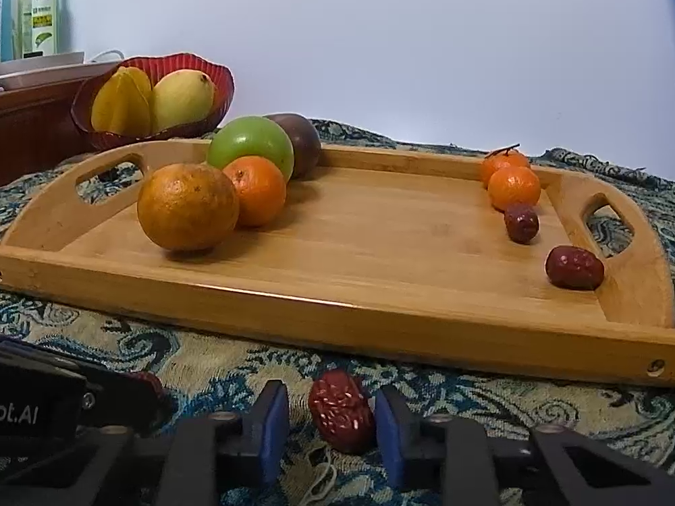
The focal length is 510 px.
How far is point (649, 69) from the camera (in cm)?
60.2
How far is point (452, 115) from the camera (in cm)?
71.5
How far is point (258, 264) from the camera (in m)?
0.253
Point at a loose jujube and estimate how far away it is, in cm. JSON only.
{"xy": [341, 410], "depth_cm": 15.1}
